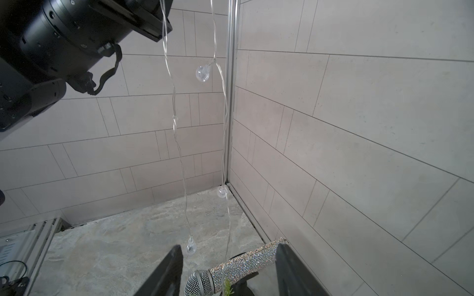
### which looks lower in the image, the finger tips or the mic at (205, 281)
the mic at (205, 281)

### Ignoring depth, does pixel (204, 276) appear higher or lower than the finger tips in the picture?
lower

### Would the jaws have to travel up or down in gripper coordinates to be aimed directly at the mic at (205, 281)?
down

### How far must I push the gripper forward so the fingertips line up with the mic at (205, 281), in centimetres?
10.7 cm

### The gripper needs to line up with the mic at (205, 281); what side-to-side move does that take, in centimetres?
left: 4.5 cm

